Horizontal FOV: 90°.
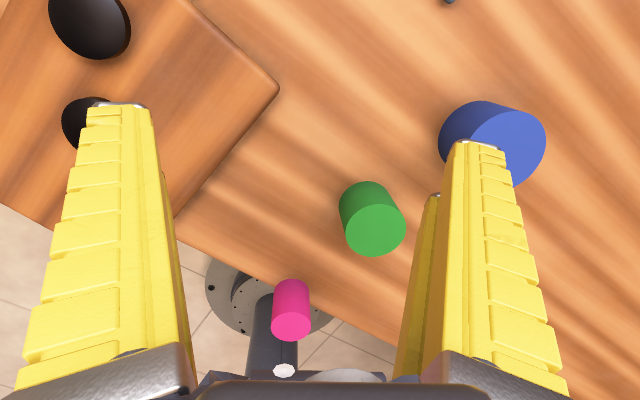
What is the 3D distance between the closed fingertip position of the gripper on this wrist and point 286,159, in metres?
0.125

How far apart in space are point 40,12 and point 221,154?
0.138 meters

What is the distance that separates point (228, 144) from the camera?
24.7cm

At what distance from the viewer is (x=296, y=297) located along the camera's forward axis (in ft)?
0.981

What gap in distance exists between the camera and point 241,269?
314 millimetres

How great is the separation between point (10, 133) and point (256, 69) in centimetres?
18.4

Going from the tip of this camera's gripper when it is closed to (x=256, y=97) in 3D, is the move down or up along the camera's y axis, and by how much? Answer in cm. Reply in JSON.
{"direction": "up", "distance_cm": 5.8}

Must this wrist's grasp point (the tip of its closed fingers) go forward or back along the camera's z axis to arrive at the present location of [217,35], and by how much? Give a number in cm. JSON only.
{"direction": "forward", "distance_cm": 6.9}

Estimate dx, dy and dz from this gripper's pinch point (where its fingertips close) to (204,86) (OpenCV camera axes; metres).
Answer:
(-0.075, -0.064, 0.082)

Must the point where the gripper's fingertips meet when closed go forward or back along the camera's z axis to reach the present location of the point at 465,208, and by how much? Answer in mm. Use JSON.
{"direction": "back", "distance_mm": 45}

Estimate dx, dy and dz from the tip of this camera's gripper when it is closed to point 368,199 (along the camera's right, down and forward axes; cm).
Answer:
(4.4, 1.6, 10.3)

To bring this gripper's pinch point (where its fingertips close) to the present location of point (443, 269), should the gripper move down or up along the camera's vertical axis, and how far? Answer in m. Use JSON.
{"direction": "down", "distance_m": 0.035}

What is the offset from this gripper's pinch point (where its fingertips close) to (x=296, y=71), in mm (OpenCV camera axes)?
(-11, -79, 93)

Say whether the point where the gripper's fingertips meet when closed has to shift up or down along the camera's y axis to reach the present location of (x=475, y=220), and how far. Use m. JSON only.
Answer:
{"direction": "down", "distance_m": 0.023}

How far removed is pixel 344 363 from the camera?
1499 millimetres

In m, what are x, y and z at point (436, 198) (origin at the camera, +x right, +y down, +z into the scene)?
(0.056, -0.001, 0.154)

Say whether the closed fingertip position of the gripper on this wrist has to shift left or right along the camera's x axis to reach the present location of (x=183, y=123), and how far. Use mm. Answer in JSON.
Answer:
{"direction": "left", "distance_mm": 94}

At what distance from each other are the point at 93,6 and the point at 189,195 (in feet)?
0.446

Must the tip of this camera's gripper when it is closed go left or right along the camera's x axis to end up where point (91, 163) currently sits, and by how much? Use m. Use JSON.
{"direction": "left", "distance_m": 0.058}

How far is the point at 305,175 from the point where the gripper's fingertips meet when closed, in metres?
0.129
